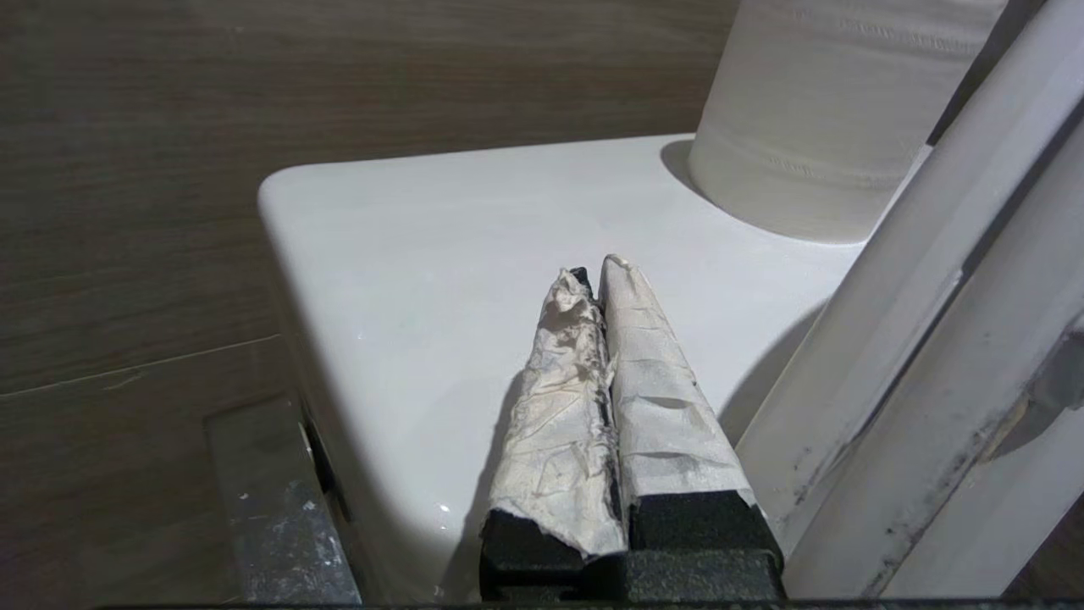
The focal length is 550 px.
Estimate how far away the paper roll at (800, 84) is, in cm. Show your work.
Actual size ≈ 8.3 cm
Opposite edges: (720, 57), (931, 130)
Size in the image = sqrt((931 - 720)^2 + (130 - 57)^2) = 223 px
Depth = focal length * actual size / size in the image = 550 * 8.3 / 223 = 20.5 cm
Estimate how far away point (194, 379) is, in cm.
34.5
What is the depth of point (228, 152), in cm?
27.2
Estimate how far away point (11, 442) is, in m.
0.316
